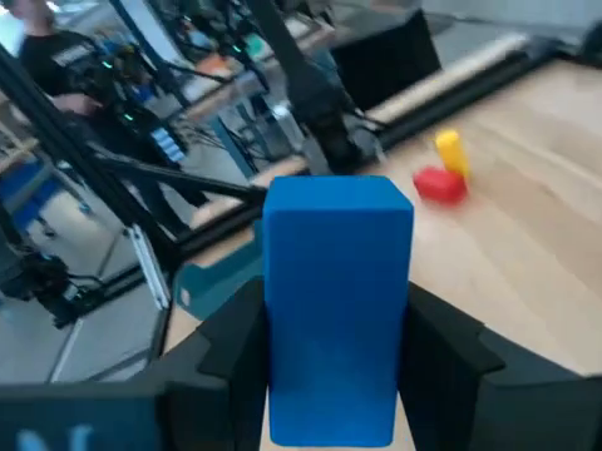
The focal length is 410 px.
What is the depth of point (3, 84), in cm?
55.8
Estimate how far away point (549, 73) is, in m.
0.608
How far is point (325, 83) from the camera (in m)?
0.638
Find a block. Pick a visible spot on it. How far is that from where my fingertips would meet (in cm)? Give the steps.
Where the fingertips would meet: pixel (331, 293), depth ≈ 10.9 cm
Block: pixel (337, 218), depth ≈ 7.9 cm
Forward = object depth - fingertip depth = 7.9 - 10.9 = -3.0 cm
Right of the fingertips ≈ -0.2 cm
Down from the fingertips ≈ -2.0 cm
Total distance = sqrt(forward^2 + right^2 + down^2) = sqrt((-3.0)^2 + (-0.2)^2 + (-2.0)^2) = 3.6 cm
